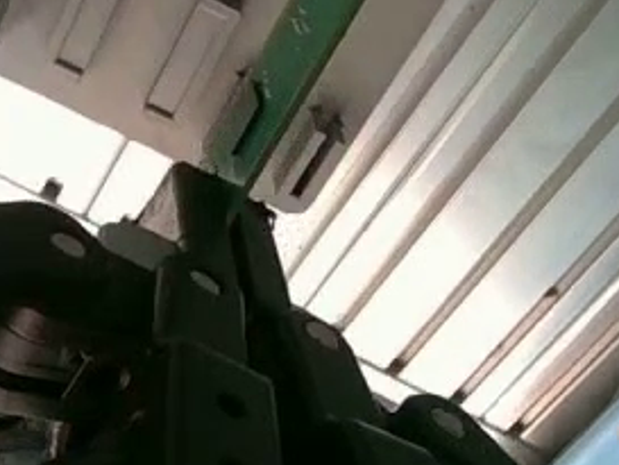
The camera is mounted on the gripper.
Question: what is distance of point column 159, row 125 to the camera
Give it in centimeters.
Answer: 39.7 centimeters

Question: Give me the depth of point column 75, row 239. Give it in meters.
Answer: 0.116 meters

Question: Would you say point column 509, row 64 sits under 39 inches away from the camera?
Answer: Yep

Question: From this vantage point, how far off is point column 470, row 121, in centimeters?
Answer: 42.0 centimeters

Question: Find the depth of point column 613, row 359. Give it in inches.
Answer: 19.2 inches

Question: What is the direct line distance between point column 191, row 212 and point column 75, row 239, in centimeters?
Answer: 3.5 centimeters

